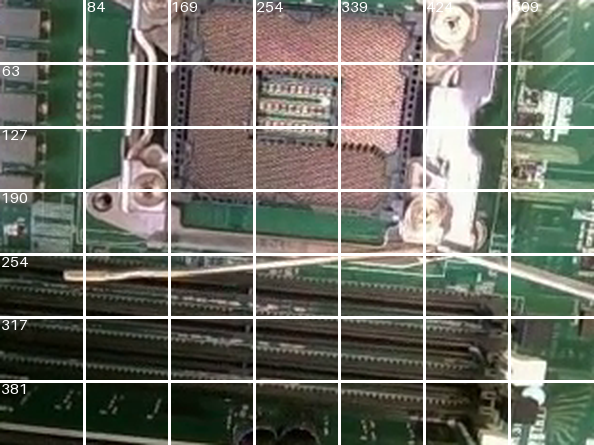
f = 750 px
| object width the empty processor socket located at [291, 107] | 5.5 centimetres |
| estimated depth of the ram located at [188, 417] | 18.8 centimetres |
